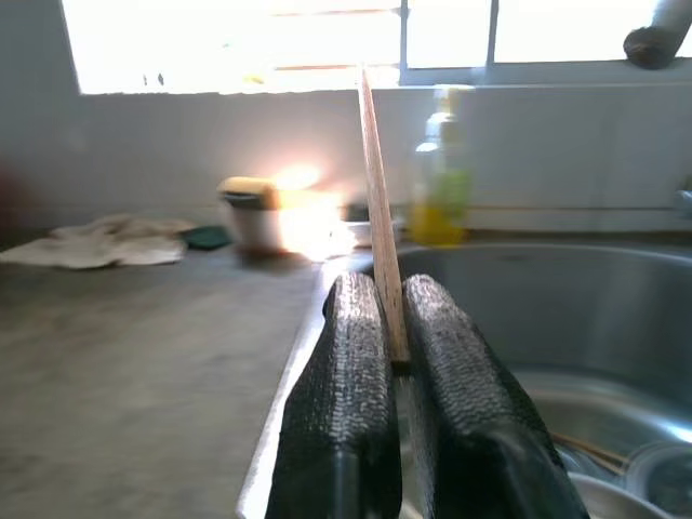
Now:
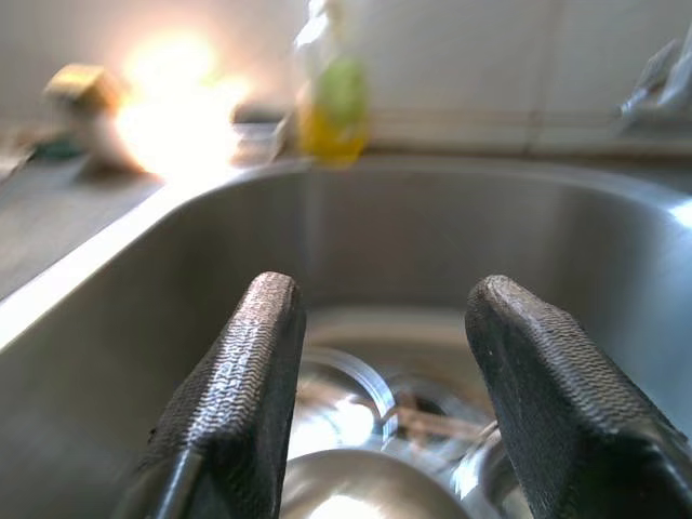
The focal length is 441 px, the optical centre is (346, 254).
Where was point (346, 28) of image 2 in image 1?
[456, 143]
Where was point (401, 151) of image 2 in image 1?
[492, 235]
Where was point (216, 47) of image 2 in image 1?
[335, 156]
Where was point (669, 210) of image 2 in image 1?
out of view
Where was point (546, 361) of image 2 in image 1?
on the gripper
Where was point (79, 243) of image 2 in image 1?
[306, 314]
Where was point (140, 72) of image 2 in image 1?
[266, 177]
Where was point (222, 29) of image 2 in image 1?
[341, 143]
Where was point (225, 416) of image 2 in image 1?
on the gripper
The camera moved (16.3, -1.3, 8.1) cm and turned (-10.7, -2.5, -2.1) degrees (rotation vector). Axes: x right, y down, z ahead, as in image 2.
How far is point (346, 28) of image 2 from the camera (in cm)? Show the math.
Same point in image 1: (456, 143)
Lens distortion: small
With the camera's turn undone = (456, 143) rotated by (10.7, 2.5, 2.1) degrees = (491, 53)
Disparity in x = 491 − 346 = 145 px
Pixels from centre = 491 − 346 = 145 px
Depth = (focal length × move right − pixels from centre × move ahead) / disparity = (441 × 16.3 − 145 × 8.1) / 145 = (7188.3 − 1174.5) / 145 = 6013.8 / 145 = 41.5 cm
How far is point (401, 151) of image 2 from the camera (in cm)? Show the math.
Same point in image 1: (492, 235)
Lens distortion: small
With the camera's turn undone = (492, 235) rotated by (10.7, 2.5, 2.1) degrees = (520, 156)
Disparity in x = 520 − 401 = 119 px
Pixels from centre = 520 − 346 = 174 px
Depth = (focal length × move right − pixels from centre × move ahead) / disparity = (441 × 16.3 − 174 × 8.1) / 119 = (7188.3 − 1409.4) / 119 = 5778.9 / 119 = 48.6 cm
